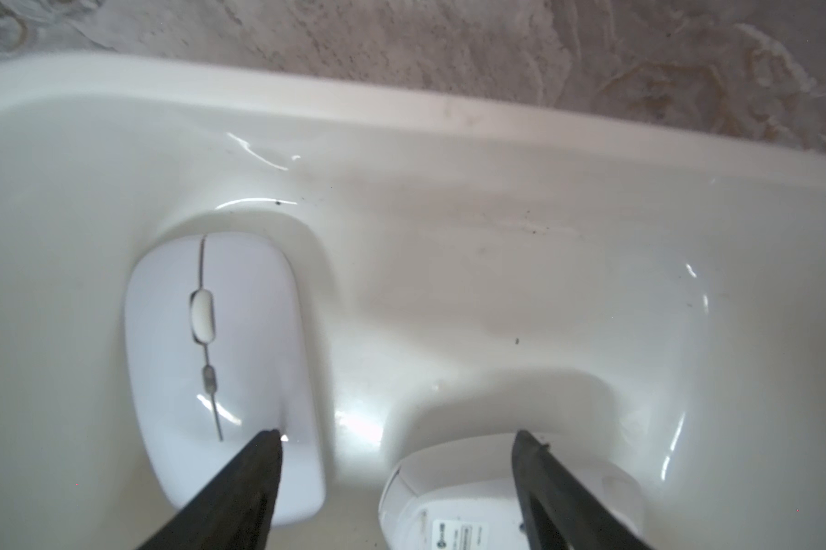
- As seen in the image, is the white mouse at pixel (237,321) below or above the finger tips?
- above
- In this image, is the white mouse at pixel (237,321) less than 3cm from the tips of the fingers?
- no
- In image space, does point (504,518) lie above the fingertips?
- no
